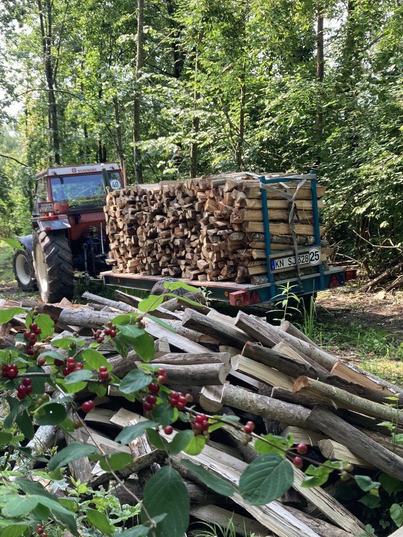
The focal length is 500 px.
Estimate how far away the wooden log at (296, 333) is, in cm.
412.5
